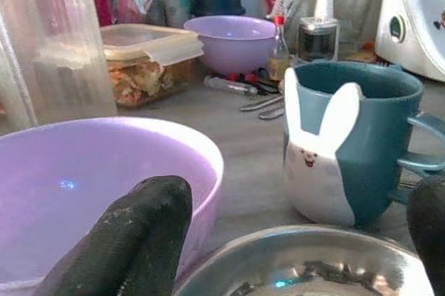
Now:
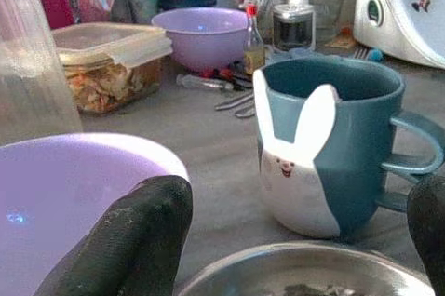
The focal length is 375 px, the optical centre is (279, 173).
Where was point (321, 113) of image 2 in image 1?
[346, 108]
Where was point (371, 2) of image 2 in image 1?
[394, 19]
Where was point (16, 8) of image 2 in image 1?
[72, 5]
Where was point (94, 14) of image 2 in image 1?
[130, 16]
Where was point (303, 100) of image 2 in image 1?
[329, 96]
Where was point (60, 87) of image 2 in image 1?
[103, 78]
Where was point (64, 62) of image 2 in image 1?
[106, 57]
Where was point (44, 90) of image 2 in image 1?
[88, 81]
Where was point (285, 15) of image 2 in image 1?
[310, 27]
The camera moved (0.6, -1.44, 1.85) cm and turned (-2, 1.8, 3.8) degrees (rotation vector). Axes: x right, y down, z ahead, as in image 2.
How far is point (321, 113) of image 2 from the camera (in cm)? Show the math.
In image 1: (346, 108)
Lens distortion: small
Corrected for the turn = (346, 108) rotated by (2, -1.8, -3.8) degrees = (329, 91)
Parallax in y = 91 - 113 = -22 px
Pixels from centre = 91 - 173 = -82 px
Depth = (focal length * move down - pixels from centre * move ahead) / parallax = (375 * (-1.44) - (-82) * 1.85) / (-22) = (-540 - (-151.7)) / (-22) = -388.3 / (-22) = 17.7 cm
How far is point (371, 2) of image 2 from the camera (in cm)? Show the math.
In image 1: (394, 19)
Lens distortion: small
Corrected for the turn = (394, 19) rotated by (2, -1.8, -3.8) degrees = (372, -2)
Parallax in y = -2 - 2 = -4 px, too small to triangulate
Depth by eye ~ 51.5 cm
